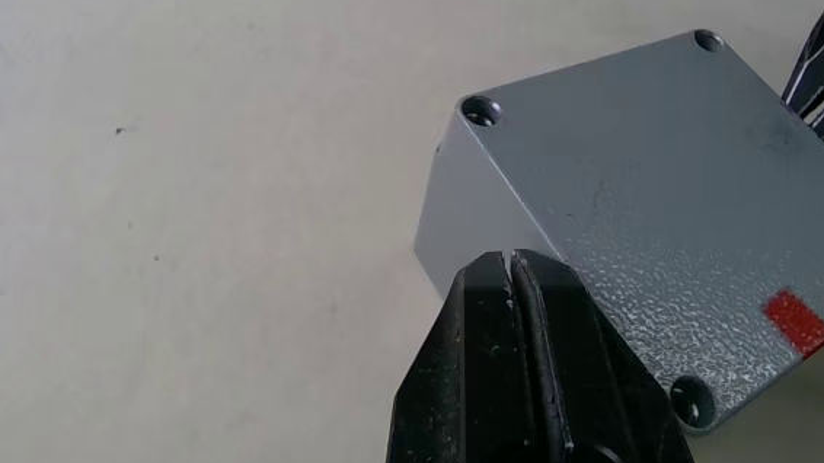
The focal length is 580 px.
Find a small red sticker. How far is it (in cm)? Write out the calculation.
Pixel: (798, 323)
Edges: (772, 297), (821, 345)
Apparent span = sqrt((821 - 772)**2 + (345 - 297)**2) = 69 px
Real span ~ 1.1 cm
Depth = focal length * real span / apparent span = 580 * 1.1 / 69 = 9.2 cm
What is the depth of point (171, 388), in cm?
12.4
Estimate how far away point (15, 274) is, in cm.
12.9
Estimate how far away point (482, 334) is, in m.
0.072
